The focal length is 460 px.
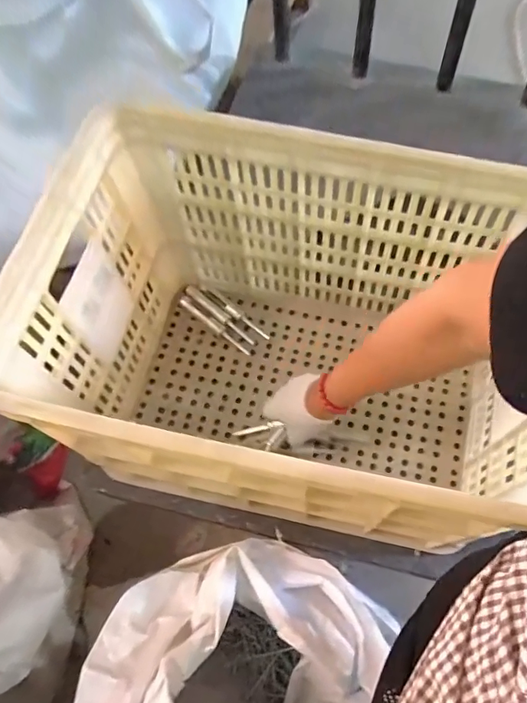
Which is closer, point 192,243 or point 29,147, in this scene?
point 192,243

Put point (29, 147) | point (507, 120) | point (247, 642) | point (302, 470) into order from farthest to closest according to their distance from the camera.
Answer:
point (507, 120) → point (29, 147) → point (247, 642) → point (302, 470)

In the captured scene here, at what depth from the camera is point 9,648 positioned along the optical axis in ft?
1.71

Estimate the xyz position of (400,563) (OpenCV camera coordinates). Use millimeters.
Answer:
(183, 285, 558)

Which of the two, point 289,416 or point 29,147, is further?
point 29,147

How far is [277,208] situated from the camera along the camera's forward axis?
1.968 feet

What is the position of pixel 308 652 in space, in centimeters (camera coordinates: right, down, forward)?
(5.1, 35.1, 47.8)

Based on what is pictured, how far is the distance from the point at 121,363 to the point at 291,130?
0.35m

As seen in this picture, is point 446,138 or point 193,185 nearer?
point 193,185

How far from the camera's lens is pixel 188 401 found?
686 mm

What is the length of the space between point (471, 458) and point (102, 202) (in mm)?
547

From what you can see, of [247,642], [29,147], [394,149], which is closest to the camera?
[394,149]

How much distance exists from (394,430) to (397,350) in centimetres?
25.9

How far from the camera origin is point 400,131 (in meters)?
1.04

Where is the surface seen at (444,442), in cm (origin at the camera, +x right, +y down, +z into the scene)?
(26.1, 13.2, 62.0)

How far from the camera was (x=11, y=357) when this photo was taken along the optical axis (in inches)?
17.91

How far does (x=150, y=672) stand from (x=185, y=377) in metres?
0.39

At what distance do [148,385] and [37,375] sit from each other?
22.3cm

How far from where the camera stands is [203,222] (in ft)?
2.16

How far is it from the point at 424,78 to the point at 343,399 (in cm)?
80.4

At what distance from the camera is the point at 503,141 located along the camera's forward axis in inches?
41.21

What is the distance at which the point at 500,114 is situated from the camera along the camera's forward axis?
97.3 centimetres

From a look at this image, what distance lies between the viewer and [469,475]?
568 mm
